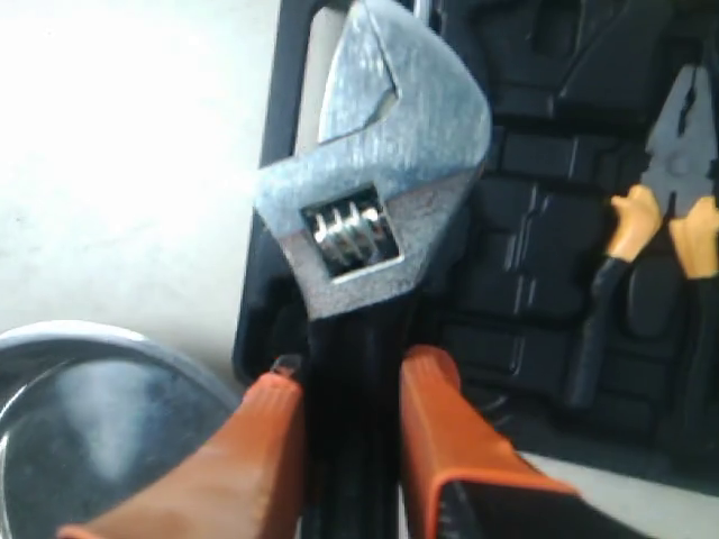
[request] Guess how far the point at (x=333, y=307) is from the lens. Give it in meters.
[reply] about 0.110 m
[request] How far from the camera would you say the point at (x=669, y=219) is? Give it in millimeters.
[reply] about 226 mm
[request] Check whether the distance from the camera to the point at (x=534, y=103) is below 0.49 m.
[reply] yes
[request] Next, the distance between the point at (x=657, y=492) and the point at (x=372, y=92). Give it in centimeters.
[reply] about 23.0 cm
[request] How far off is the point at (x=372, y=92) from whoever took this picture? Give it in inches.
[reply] about 4.2 in
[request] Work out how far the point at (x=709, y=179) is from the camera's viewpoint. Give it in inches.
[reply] about 8.7 in
